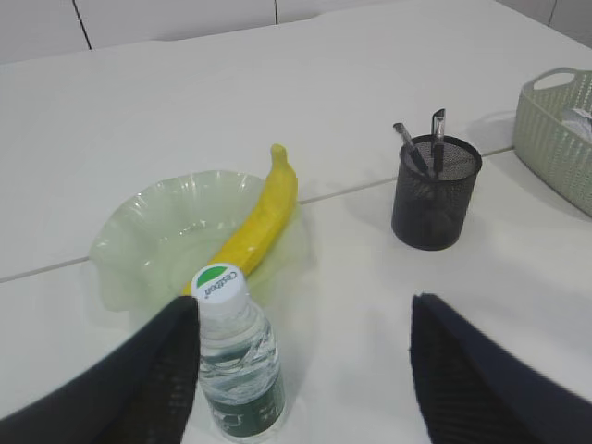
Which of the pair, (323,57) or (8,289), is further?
(323,57)

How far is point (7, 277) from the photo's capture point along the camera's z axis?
0.51 metres

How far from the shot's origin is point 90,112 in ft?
2.51

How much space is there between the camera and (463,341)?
92 mm

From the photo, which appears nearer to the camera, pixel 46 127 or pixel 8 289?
pixel 8 289

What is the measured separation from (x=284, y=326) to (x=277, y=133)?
13.43 inches

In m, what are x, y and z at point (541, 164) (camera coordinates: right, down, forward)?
(0.314, -0.055, 0.589)

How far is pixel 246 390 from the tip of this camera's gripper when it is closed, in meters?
0.21

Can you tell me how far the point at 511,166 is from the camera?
0.63 meters

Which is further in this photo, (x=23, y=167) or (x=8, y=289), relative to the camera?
(x=23, y=167)

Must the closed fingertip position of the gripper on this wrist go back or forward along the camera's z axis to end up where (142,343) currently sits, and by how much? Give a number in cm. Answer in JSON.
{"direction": "back", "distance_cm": 2.9}

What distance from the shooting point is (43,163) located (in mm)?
664

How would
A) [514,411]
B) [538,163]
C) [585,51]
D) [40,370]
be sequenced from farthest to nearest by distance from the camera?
[585,51] > [538,163] > [40,370] > [514,411]

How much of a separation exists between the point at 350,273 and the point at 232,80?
1.594 feet

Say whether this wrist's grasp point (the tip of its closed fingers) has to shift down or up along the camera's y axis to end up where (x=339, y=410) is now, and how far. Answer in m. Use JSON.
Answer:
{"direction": "down", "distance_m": 0.141}

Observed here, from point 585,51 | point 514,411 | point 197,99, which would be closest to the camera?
point 514,411

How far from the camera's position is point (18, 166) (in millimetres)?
658

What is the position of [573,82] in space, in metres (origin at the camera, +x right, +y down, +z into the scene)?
(0.384, -0.172, 0.636)

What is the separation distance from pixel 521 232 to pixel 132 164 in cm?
52.0

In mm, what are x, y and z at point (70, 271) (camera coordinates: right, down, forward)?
(-253, 72, 512)

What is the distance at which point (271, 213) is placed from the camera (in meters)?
0.48

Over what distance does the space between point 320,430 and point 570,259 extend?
332 mm

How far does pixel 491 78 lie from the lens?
0.81 meters

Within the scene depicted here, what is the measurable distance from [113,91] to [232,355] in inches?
26.40

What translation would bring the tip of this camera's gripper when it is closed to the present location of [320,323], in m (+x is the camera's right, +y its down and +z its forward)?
(0.021, 0.084, 0.332)

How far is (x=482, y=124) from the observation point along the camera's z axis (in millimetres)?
705

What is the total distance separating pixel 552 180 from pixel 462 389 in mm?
577
